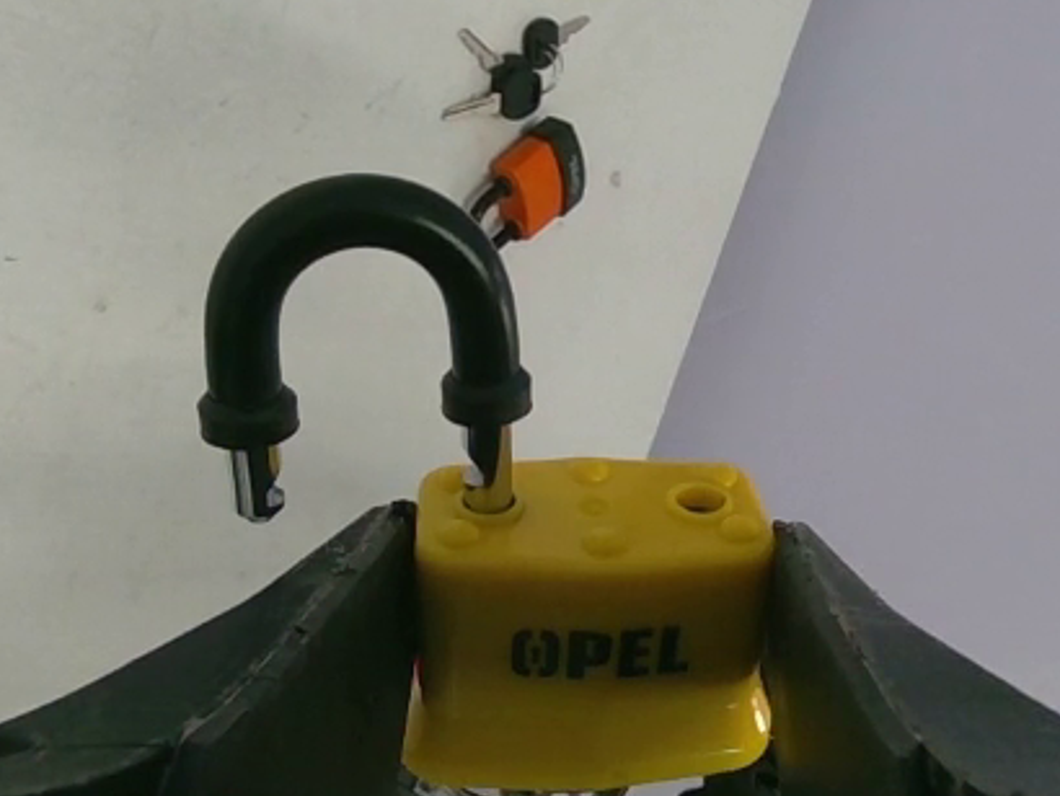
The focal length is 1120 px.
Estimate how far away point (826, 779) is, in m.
0.094
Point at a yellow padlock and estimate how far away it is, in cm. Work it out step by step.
Position in the image: (593, 587)
Edges: (587, 790), (592, 462)
Span in pixels = √((592 - 587)² + (790 - 462)²) = 328 px
Physical span ≈ 4.2 cm
Distance from the camera = focal length × physical span / span in pixels = 1120 × 4.2 / 328 = 14.3 cm
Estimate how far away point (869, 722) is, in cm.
8.1
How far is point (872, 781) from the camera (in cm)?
7.6
